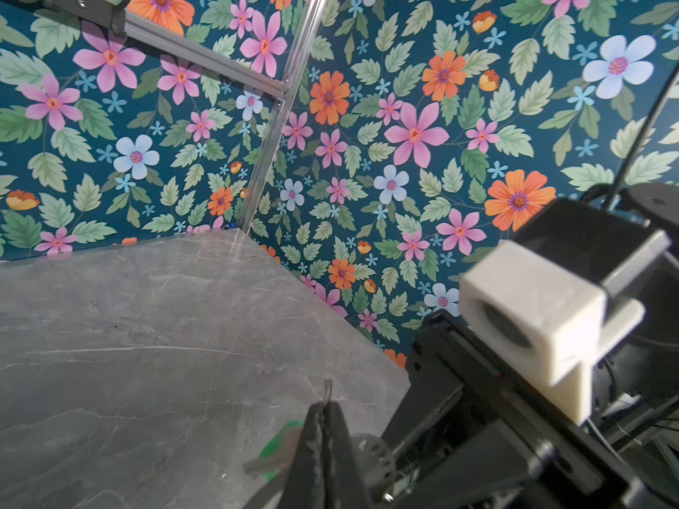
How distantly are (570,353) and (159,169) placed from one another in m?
0.74

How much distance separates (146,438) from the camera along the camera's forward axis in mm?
359

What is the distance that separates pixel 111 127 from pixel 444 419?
0.66 meters

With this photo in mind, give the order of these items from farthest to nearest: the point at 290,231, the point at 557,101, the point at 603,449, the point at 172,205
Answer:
the point at 290,231
the point at 172,205
the point at 557,101
the point at 603,449

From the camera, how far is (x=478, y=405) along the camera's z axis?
0.447ft

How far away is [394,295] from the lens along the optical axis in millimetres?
770

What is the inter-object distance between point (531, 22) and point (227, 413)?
82.2 centimetres

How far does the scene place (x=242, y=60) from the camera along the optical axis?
63.9 cm

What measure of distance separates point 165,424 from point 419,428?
0.40 m

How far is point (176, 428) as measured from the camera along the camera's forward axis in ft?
1.26

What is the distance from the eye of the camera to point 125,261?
22.46 inches

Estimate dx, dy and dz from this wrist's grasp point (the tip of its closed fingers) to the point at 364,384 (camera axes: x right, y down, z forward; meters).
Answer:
(0.056, 0.211, 0.520)

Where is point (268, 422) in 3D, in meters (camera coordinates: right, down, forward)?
(-0.115, 0.254, 0.453)

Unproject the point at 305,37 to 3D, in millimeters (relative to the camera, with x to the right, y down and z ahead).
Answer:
(-88, -512, 722)

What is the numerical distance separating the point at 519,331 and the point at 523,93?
639 mm

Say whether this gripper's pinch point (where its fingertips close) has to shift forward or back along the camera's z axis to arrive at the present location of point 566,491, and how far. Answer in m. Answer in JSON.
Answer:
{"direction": "forward", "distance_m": 0.029}

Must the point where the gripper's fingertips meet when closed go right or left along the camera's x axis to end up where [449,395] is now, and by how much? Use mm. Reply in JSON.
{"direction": "right", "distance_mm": 58}

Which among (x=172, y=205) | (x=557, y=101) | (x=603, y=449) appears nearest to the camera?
(x=603, y=449)

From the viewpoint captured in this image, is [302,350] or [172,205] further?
[172,205]

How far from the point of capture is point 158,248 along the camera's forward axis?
64.6 centimetres

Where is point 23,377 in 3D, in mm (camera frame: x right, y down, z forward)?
(-408, 149, 345)

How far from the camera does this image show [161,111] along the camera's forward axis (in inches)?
22.07

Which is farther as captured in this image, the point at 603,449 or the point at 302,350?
the point at 302,350

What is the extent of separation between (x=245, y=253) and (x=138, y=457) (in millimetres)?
510

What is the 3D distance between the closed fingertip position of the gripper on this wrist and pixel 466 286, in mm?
64

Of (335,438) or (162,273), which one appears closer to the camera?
(335,438)

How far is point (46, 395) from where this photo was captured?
343mm
